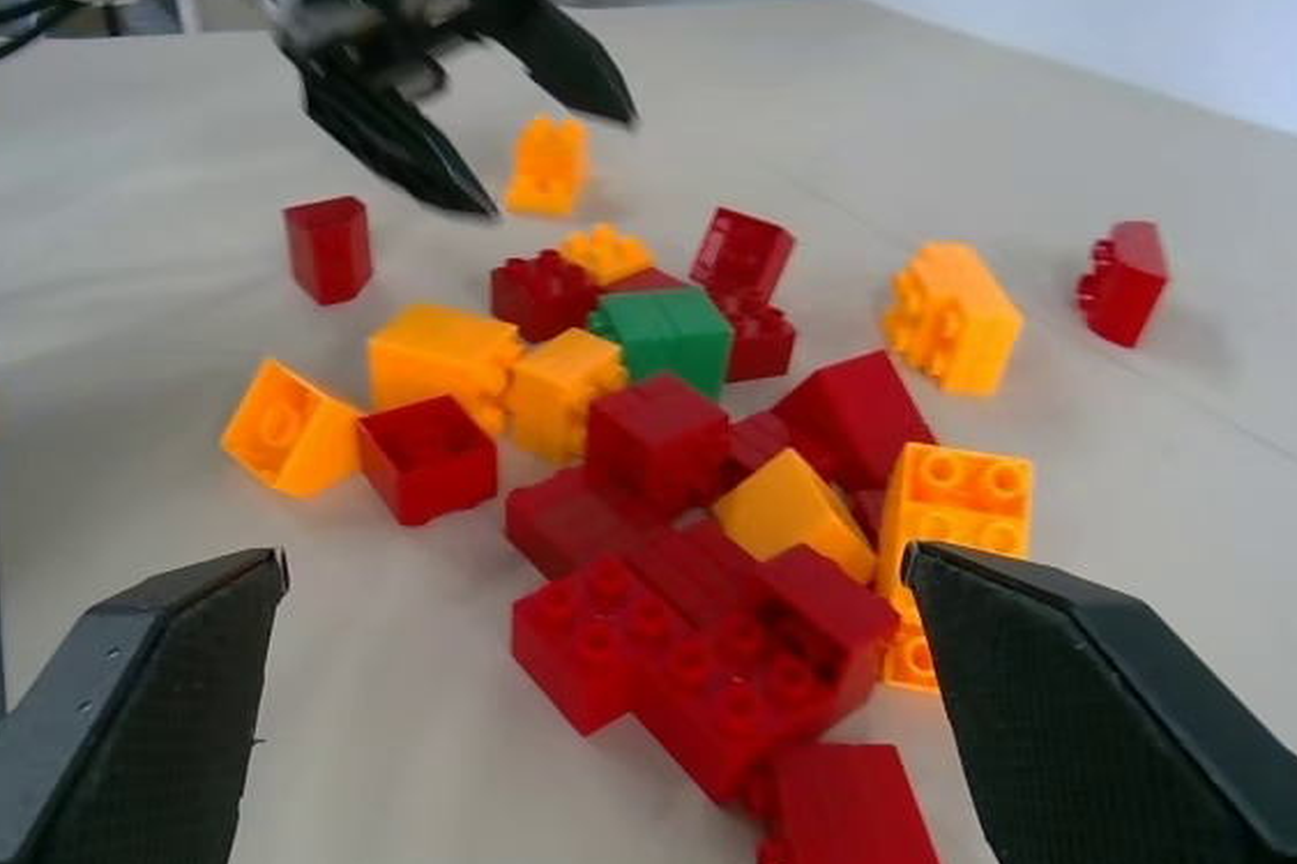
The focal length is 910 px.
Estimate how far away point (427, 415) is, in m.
0.270
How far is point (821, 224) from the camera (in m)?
0.443
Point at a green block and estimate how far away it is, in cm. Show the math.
Location: (676, 330)
Endpoints: (591, 318), (731, 349)
Size in the image = sqrt((731 - 591)^2 + (349 - 318)^2) = 143 px
True size ≈ 4.8 cm
Distance = focal length * true size / size in the image = 910 * 4.8 / 143 = 30.5 cm
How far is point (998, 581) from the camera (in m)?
0.085
